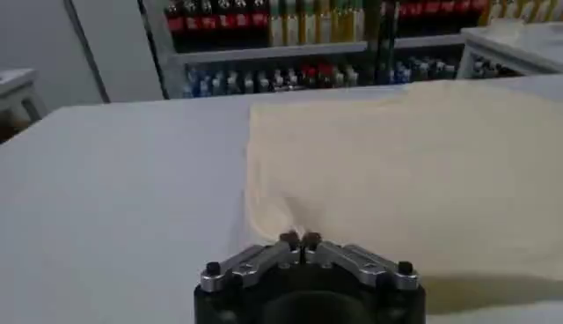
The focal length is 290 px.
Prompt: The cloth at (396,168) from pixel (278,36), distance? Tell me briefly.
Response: It comes to 108.0 cm.

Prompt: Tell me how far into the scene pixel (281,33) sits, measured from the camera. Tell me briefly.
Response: The camera is 127.0 cm from pixel (281,33).

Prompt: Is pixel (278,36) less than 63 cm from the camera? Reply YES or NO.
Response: NO

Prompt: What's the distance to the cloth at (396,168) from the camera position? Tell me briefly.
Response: About 37.2 cm from the camera.

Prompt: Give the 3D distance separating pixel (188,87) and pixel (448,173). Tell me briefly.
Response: Around 126.5 cm.

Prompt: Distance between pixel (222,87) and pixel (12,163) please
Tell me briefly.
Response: approx 98.8 cm

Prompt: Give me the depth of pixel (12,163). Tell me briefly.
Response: Somewhere near 43.9 cm.

